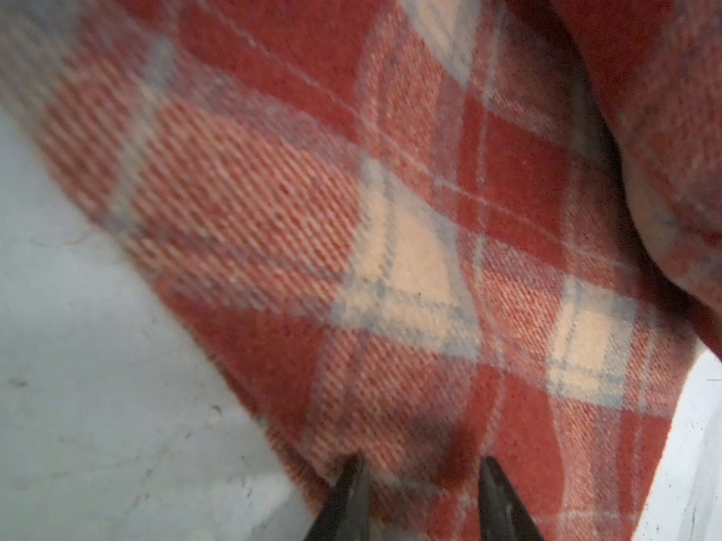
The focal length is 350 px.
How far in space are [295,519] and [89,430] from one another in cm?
5.1

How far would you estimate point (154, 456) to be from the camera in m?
0.083

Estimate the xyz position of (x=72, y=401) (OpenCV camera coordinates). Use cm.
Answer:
(-5.7, 2.5, 7.8)

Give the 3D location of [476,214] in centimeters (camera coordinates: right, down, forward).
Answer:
(3.7, -1.7, 10.7)

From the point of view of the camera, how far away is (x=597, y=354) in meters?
0.128

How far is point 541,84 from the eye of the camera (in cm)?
11.8

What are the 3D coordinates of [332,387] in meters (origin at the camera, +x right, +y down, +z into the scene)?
(-0.006, 0.026, 0.085)

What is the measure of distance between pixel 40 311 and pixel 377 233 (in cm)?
6.9

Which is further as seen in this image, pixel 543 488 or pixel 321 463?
pixel 543 488

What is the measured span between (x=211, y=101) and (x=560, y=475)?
0.498ft

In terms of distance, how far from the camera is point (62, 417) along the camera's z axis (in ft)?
0.253

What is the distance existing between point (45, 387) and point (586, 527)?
172 mm

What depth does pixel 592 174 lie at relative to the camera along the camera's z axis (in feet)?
0.413

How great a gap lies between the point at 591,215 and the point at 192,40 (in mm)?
134

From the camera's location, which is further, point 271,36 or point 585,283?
point 585,283

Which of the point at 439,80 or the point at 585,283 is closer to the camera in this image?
the point at 439,80

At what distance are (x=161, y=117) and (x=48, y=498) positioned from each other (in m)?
0.071

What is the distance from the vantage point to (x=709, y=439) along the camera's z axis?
20.7 cm

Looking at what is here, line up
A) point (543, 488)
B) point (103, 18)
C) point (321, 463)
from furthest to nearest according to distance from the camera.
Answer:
1. point (543, 488)
2. point (321, 463)
3. point (103, 18)

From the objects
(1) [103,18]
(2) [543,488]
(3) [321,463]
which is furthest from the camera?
(2) [543,488]

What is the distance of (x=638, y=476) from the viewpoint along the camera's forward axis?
140mm

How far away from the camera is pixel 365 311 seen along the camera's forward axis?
87 millimetres

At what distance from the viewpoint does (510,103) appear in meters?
0.112
